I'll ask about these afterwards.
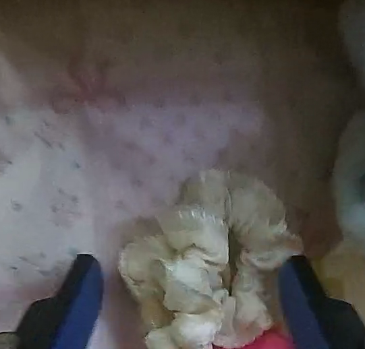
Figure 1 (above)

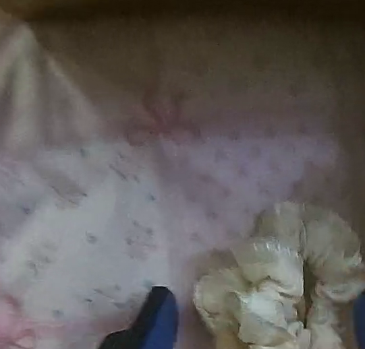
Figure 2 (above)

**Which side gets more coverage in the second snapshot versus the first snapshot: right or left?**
left

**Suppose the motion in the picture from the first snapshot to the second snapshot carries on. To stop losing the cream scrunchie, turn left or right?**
right

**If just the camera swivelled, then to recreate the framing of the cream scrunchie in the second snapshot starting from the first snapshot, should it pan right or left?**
left

